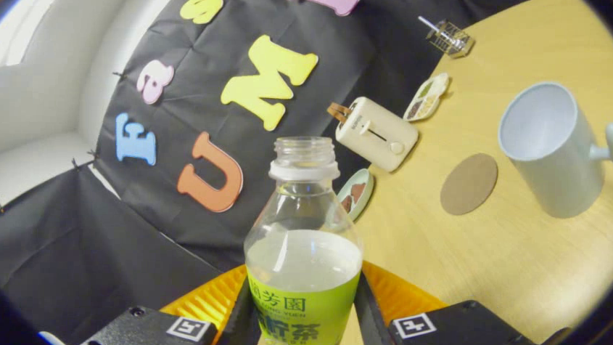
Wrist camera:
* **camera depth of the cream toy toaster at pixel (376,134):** 50.3 cm
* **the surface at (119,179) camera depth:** 102.0 cm
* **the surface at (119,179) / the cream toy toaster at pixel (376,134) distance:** 134.4 cm
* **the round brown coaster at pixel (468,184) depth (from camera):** 26.8 cm
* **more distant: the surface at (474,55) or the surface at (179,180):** The surface at (179,180)
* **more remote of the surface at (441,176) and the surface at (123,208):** The surface at (123,208)
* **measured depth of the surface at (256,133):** 86.3 cm
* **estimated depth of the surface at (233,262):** 96.5 cm
